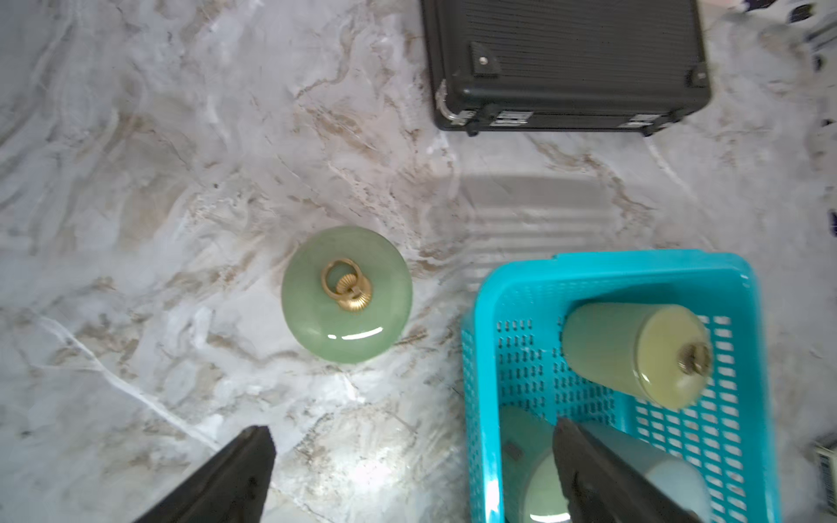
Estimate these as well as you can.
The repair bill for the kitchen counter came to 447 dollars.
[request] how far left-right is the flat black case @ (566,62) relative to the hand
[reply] 0.134 m to the right
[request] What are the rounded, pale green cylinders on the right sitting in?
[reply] A turquoise plastic basket
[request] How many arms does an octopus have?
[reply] Eight arms
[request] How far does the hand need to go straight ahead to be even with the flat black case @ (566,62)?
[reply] 0.246 m
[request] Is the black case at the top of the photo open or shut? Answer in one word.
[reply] Shut
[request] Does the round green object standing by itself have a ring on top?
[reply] Yes, it does
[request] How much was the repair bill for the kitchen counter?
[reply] The repair bill was 447 dollars.
